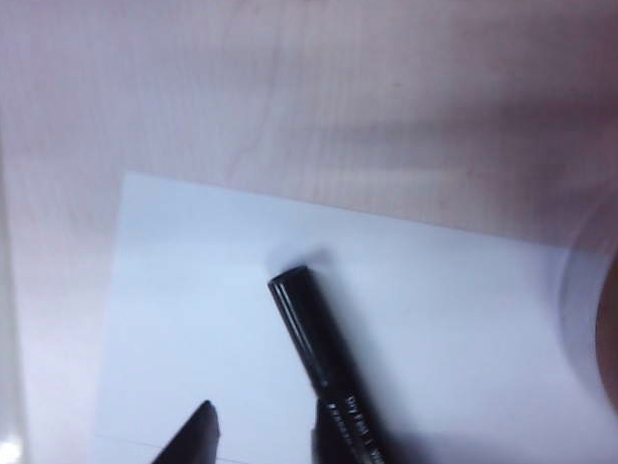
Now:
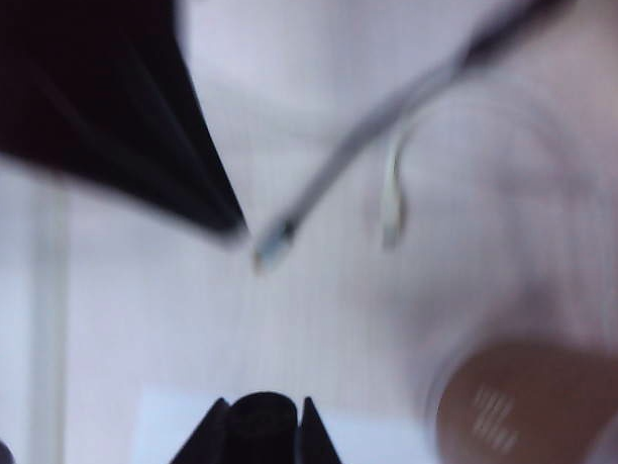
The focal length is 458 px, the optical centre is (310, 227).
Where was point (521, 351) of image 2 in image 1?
out of view
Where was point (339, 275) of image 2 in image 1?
[458, 6]
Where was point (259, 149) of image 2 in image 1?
out of view
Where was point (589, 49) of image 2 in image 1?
out of view
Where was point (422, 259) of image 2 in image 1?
out of view
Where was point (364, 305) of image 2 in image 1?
[500, 65]
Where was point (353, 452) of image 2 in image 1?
[460, 310]
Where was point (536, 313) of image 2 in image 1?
out of view
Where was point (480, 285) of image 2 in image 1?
out of view
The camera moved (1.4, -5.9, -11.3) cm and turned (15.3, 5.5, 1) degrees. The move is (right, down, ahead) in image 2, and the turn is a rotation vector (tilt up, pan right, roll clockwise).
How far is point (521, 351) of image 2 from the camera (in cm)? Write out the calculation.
In image 1: out of view, so can't triangulate
Depth by eye ≈ 21.5 cm
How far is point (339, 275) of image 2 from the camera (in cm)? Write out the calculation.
In image 1: (458, 6)
Lens distortion: small
Corrected for the turn = (458, 6) rotated by (-15.3, -5.5, -1) degrees = (398, 144)
Parallax in y = 144 − 275 = -131 px
Pixels from centre = 144 − 227 = -83 px
Depth = (focal length × move down − pixels from centre × move ahead) / parallax = (458 × (-5.9) − (-83) × (-11.3)) / (-131) = (-2702.2 − 937.9) / (-131) = -3640.1 / (-131) = 27.8 cm
